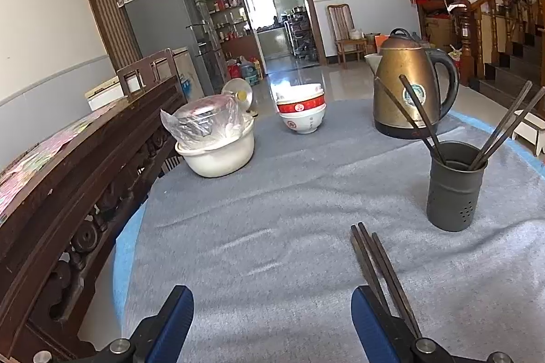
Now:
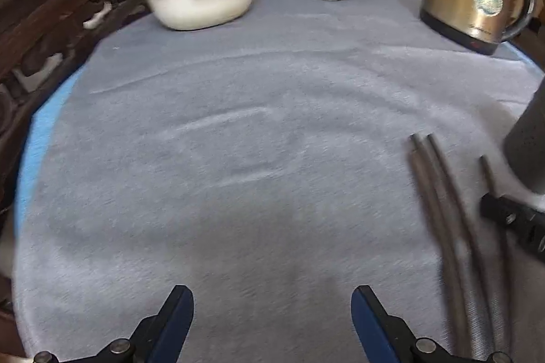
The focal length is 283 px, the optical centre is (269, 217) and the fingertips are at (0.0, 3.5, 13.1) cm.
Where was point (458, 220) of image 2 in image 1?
[382, 266]
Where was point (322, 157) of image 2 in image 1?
[301, 251]
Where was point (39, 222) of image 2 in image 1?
[137, 305]
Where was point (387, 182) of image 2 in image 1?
[338, 257]
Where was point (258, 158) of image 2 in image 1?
[267, 258]
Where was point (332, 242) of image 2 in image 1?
[308, 292]
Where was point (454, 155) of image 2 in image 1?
[385, 229]
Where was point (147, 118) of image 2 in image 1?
[200, 243]
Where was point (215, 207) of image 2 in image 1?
[246, 285]
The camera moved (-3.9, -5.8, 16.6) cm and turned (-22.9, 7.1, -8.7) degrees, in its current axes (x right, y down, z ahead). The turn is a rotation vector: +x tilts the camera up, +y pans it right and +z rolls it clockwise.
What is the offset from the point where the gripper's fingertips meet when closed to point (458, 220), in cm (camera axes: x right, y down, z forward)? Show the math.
Same point in image 1: (382, 266)
Lens distortion: too large to triangulate
Estimated depth ≈ 17.2 cm
Right of the camera ≈ 13.7 cm
Down from the camera ≈ 0.2 cm
Offset = (right, down, depth) - fingertips = (13.7, 0.2, 17.2) - (0.0, 3.5, 13.1) = (13.7, -3.3, 4.1) cm
Would closing now pinch that exact spot? no
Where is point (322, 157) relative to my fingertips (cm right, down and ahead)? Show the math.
Same point in image 1: (301, 251)
Lens distortion: small
With the camera's turn undone = (301, 251) rotated by (22.9, -7.1, 8.7) degrees = (269, 138)
Disparity in x = 269 - 322 = -53 px
Pixels from centre = 269 - 269 = 0 px
Depth = (focal length · move right - pixels from centre · move ahead) / disparity = (283 · (-3.9) - 0 · 16.6) / (-53) = (-1103.7 - 0) / (-53) = -1103.7 / (-53) = 20.8 cm
Right of the camera = (x - centre x) · depth / focal length = (322 - 269) · 20.8 / 283 = 3.9 cm
Down from the camera = (y - centre y) · depth / focal length = (157 - 217) · 20.8 / 283 = -4.4 cm
Offset = (right, down, depth) - fingertips = (3.9, -4.4, 20.8) - (0.0, 3.5, 13.1) = (3.9, -7.9, 7.7) cm
Would closing now pinch that exact spot? no
